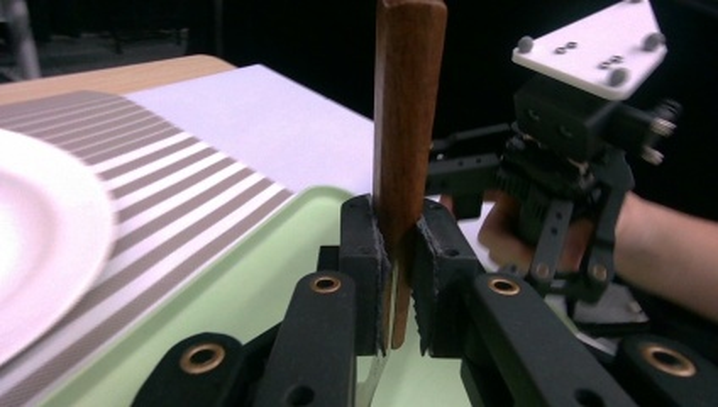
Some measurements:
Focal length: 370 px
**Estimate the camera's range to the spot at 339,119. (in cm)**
52.0 centimeters

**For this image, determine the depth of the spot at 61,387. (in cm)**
16.8 centimeters

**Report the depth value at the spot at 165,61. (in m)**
0.536 meters

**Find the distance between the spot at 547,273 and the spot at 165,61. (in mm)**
577 millimeters

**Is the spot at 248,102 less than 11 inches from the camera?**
No

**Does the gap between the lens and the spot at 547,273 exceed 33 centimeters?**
No

